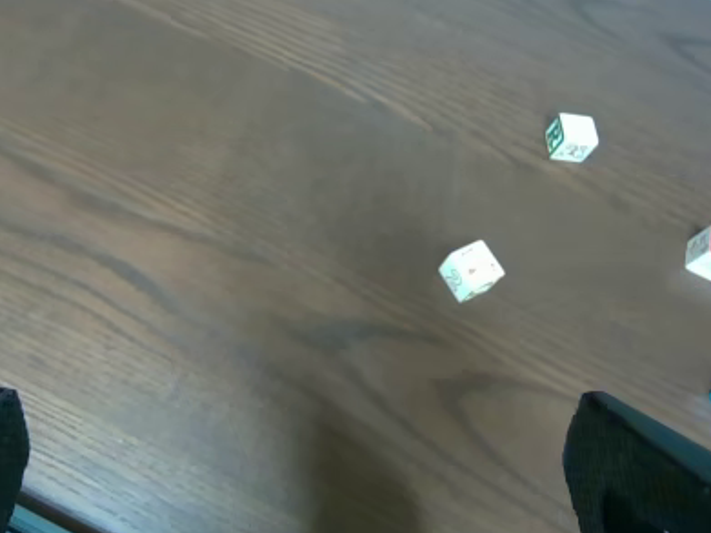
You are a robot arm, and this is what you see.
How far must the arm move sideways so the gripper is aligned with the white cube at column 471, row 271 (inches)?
5.1 inches right, more or less.
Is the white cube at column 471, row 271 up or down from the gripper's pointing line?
Move down.
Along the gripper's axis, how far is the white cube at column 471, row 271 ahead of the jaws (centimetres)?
The white cube at column 471, row 271: 29.2 centimetres.
